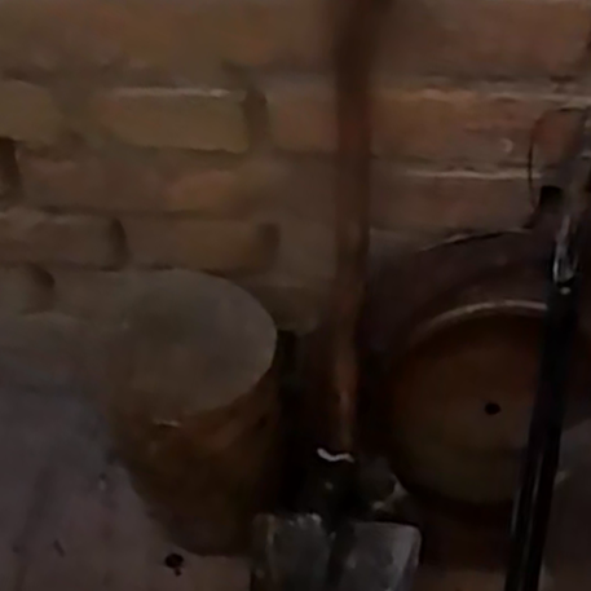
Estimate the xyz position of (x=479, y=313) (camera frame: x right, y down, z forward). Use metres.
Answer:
(0.125, 0.013, 0.672)

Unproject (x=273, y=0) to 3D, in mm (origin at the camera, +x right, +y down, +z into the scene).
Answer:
(-13, -166, 556)

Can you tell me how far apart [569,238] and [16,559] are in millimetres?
525

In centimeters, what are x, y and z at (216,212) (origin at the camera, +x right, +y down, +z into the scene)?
(-5.6, -5.8, 68.5)

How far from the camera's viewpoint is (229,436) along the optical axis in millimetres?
645

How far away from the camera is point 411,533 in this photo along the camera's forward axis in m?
0.697

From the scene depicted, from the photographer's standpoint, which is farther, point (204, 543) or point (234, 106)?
point (204, 543)

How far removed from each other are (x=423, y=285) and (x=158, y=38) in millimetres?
233

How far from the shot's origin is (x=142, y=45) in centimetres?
59.1

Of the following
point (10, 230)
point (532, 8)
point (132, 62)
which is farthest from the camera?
point (10, 230)

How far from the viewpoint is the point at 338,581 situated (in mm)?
719

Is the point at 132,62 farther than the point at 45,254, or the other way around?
the point at 45,254

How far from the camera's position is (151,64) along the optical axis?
600 mm

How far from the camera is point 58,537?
2.699ft

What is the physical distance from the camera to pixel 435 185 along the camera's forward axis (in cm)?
63.5

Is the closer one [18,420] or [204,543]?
[204,543]

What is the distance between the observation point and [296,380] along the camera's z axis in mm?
800

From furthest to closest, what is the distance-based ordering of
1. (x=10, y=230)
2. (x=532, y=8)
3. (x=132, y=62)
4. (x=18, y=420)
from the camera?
(x=18, y=420) → (x=10, y=230) → (x=132, y=62) → (x=532, y=8)

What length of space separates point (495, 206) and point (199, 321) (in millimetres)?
212

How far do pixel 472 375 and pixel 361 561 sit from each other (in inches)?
6.25

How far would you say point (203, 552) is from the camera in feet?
2.610

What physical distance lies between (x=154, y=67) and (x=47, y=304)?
259mm

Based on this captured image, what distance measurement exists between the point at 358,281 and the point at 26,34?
25.3 cm
